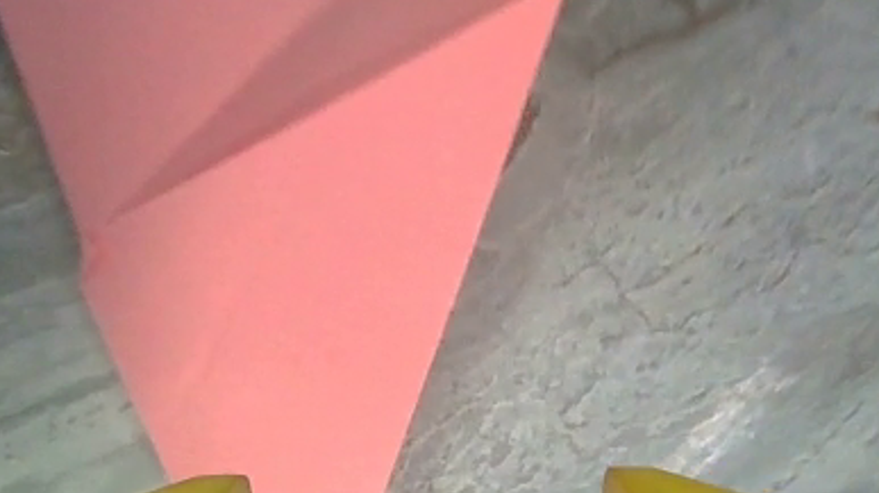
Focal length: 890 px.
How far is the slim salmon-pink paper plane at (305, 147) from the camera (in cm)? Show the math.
True size ≈ 8.6 cm
Opposite edges: (75, 226), (536, 70)
Size in pixels = √((536 - 75)² + (226 - 70)²) = 487 px
Depth = focal length · true size / size in pixels = 890 · 8.6 / 487 = 15.7 cm
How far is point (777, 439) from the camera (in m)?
0.186
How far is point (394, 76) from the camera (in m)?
0.146
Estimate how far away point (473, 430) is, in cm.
17.3
